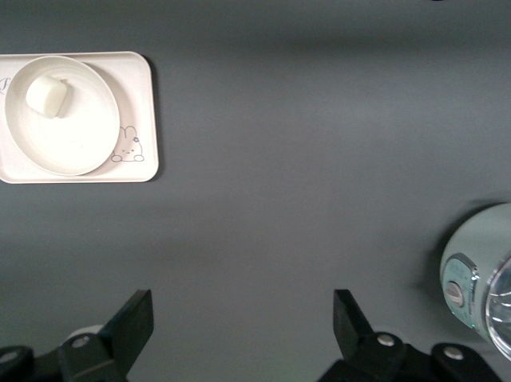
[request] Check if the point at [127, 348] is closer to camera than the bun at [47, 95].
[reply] Yes.
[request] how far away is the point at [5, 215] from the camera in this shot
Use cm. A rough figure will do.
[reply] 59 centimeters.
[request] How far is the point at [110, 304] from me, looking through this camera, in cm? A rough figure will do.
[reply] 62 centimeters.
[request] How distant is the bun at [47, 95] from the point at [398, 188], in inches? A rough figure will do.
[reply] 25 inches.
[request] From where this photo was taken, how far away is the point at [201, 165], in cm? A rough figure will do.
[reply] 56 centimeters.
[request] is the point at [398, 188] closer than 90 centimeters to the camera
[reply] Yes.
